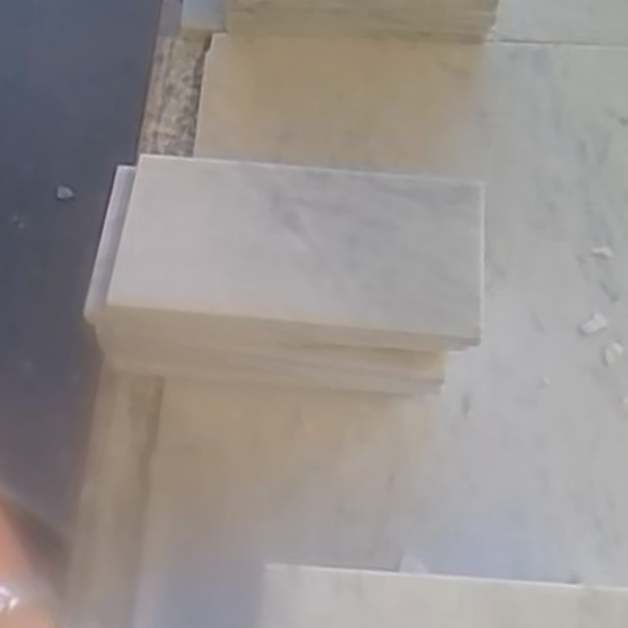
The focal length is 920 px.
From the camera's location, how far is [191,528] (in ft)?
1.36

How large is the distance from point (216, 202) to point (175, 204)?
17 millimetres

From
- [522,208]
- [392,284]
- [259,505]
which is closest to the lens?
[392,284]

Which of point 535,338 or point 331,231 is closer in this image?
point 331,231

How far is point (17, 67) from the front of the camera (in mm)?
1394

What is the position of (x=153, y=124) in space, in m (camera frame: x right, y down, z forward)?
(-0.090, -0.107, 0.512)

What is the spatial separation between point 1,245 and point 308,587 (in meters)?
1.09

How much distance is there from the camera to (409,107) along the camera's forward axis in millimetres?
518

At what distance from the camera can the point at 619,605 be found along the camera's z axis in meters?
0.33

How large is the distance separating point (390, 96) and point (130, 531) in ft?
0.90

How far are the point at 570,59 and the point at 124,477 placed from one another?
0.34m

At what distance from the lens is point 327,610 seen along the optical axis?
1.086 ft

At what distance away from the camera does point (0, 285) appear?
1.31 metres

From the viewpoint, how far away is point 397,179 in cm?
39.8

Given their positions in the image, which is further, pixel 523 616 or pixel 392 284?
pixel 392 284

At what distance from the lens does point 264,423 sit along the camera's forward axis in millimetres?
424

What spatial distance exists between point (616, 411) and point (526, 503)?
64mm

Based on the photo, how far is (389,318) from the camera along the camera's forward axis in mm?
368

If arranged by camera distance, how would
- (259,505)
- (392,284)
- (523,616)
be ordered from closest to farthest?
(523,616)
(392,284)
(259,505)

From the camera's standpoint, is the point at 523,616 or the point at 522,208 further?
the point at 522,208

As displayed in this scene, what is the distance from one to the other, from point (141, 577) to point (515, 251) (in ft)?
0.78

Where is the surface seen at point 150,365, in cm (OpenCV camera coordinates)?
(-7.4, 2.3, 41.7)

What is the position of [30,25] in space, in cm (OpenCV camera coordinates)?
(-44.1, -45.0, 142.1)
